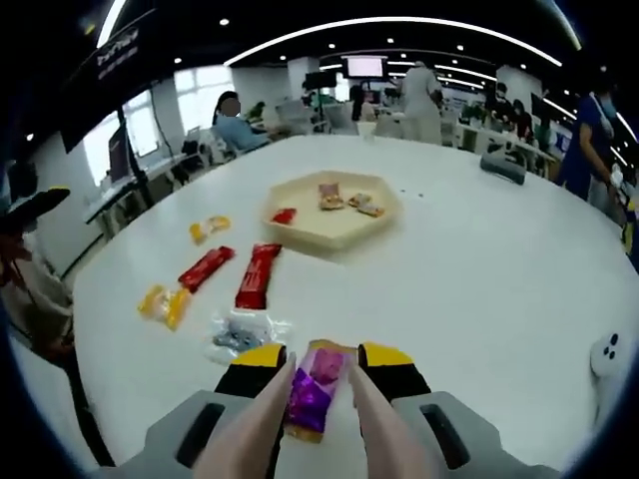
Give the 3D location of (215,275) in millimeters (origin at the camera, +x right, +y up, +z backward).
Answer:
(-138, -37, -244)

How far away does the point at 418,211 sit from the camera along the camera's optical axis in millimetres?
318

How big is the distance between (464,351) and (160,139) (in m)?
5.172

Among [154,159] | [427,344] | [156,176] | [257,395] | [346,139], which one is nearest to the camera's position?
[257,395]

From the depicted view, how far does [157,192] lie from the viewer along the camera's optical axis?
168.8cm

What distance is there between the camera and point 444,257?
0.230 m

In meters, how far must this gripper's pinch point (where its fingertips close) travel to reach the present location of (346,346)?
0.037

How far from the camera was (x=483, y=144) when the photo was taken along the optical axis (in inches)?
67.13

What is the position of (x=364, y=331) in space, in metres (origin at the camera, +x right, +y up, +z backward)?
(0.036, -0.074, -0.172)

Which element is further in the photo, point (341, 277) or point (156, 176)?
point (156, 176)

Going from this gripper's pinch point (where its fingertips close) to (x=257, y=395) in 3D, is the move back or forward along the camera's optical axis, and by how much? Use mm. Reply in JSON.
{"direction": "back", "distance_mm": 70}

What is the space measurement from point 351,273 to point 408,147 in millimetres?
667

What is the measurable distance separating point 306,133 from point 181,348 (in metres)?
2.336

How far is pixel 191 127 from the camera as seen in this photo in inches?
138.69

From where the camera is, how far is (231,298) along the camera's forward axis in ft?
0.701

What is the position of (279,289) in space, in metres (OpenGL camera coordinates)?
(-0.047, -0.046, -0.220)

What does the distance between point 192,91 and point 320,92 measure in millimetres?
3045

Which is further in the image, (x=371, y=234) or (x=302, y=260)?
(x=371, y=234)

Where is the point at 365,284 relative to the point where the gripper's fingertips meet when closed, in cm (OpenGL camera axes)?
(3.3, 1.6, -8.7)

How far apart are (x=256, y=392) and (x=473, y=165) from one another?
769 millimetres

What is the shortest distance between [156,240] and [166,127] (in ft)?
15.684

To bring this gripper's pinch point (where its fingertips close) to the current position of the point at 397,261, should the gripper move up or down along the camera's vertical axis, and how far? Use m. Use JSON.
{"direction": "up", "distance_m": 0.038}

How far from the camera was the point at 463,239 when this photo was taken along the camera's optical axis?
0.253 metres

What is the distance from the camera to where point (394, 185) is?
15.91 inches

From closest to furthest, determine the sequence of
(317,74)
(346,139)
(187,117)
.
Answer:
(346,139)
(317,74)
(187,117)

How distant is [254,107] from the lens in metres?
3.653

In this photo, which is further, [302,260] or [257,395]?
[302,260]
